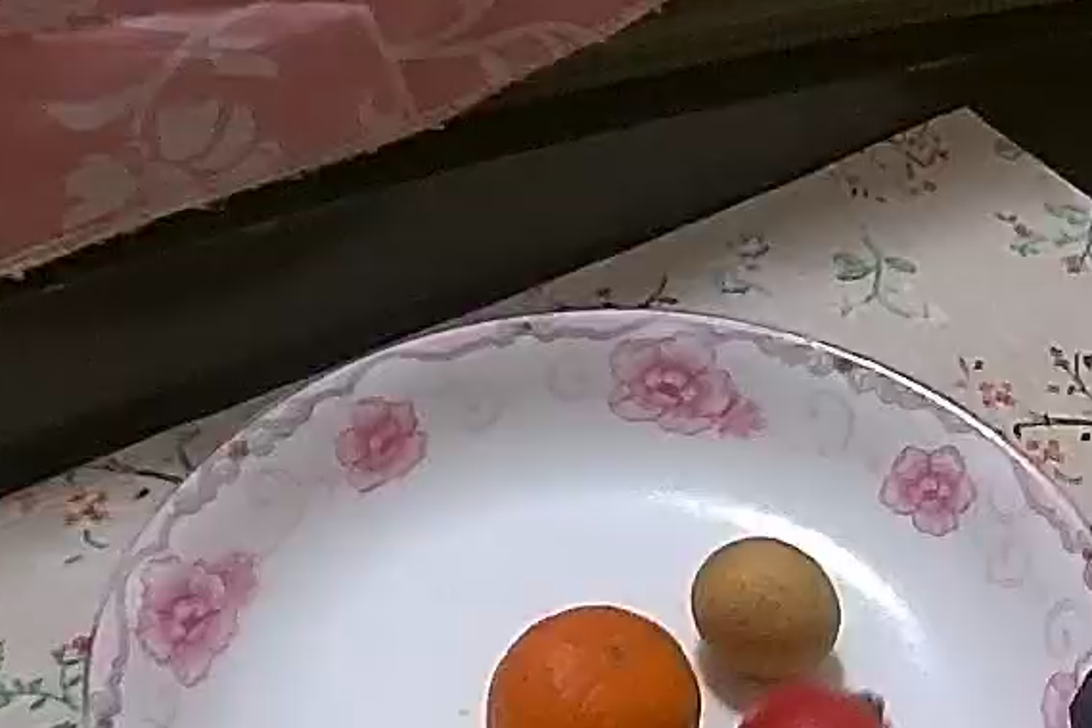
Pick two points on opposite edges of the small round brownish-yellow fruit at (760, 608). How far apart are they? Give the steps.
Real size ≈ 2.7 cm
Opposite edges: (692, 608), (840, 608)
Apparent size = 840 - 692 = 148 px
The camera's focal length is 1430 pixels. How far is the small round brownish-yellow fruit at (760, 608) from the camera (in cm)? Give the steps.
Depth = focal length * real size / apparent size = 1430 * 2.7 / 148 = 26.1 cm
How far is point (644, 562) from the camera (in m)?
0.283
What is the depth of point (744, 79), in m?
0.364
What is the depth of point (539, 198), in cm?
34.4
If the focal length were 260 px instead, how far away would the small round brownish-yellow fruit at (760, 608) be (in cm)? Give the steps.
Depth = focal length * real size / apparent size = 260 * 2.7 / 148 = 4.7 cm
